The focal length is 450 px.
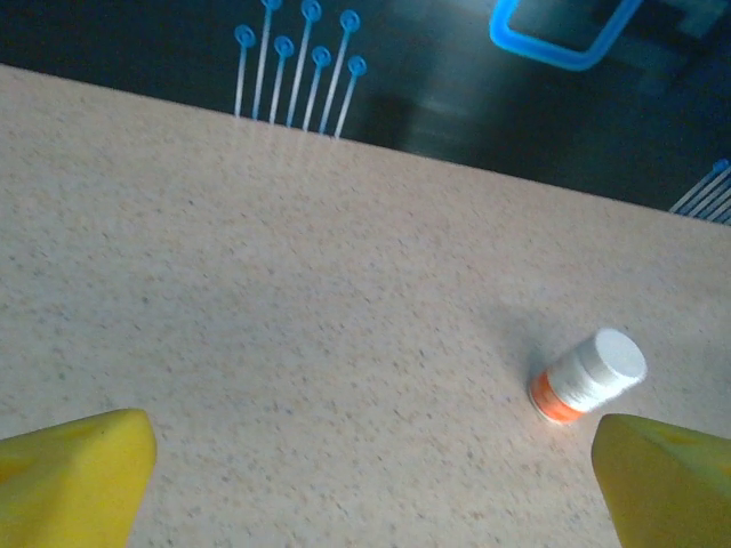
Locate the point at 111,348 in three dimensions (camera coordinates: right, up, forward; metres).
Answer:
(-0.166, -0.049, 0.288)

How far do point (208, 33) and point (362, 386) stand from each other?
1.152 feet

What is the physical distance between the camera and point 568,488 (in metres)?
0.32

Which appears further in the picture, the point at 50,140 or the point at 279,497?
the point at 50,140

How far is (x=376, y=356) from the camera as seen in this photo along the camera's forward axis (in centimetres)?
34.5

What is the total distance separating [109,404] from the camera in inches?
10.51

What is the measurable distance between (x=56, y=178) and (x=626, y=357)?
0.46 meters

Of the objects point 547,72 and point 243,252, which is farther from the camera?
point 547,72

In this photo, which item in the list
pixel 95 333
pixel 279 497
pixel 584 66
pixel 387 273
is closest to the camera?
pixel 279 497

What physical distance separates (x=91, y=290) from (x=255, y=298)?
0.368 feet

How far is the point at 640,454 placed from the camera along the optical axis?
0.263 ft

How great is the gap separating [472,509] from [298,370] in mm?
150

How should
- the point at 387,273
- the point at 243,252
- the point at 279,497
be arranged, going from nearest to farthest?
the point at 279,497 < the point at 243,252 < the point at 387,273

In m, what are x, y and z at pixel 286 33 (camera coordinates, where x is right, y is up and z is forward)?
(-0.075, 0.227, 0.418)

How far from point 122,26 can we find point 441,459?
18.10 inches

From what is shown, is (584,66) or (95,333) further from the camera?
(584,66)

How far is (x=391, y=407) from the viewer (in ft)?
1.06

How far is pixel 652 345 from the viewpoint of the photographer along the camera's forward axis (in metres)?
0.45

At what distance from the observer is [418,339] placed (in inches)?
14.44

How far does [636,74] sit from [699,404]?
0.34 meters

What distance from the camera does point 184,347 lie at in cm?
30.3

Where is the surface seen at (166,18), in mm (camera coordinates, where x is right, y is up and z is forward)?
(-181, 232, 401)

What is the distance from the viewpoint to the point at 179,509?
0.24m
